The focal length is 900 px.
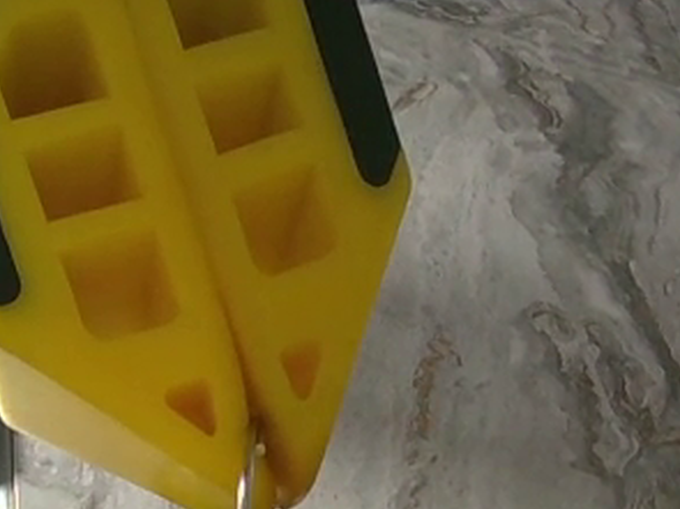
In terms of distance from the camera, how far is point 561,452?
1.407 ft

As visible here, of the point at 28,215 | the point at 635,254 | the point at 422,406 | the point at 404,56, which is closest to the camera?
the point at 28,215

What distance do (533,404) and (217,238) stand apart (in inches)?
14.80

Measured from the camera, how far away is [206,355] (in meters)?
0.091

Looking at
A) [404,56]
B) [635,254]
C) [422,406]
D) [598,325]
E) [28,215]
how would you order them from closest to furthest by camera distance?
[28,215]
[422,406]
[598,325]
[635,254]
[404,56]

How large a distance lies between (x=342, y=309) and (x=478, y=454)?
1.119 feet

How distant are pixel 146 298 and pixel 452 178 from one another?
473 millimetres

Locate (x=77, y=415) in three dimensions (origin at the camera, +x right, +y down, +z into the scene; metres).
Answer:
(-0.027, 0.017, 0.090)

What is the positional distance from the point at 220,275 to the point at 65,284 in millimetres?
16

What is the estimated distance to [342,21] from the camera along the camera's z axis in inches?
4.04

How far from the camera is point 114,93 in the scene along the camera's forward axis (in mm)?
91

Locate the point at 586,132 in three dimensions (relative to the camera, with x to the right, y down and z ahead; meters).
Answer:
(0.151, -0.075, 0.604)

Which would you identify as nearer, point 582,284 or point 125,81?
point 125,81

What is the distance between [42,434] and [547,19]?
0.648m

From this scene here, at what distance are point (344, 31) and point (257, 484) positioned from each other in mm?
50

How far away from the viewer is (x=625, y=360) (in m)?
0.474

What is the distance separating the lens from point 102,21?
0.302ft

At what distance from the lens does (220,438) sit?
9.2 cm

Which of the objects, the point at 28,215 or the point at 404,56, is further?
the point at 404,56

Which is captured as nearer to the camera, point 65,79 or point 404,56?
point 65,79

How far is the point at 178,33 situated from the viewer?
0.101m

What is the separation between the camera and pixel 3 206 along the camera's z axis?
0.280 feet

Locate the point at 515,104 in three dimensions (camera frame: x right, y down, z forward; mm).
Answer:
(110, -95, 617)
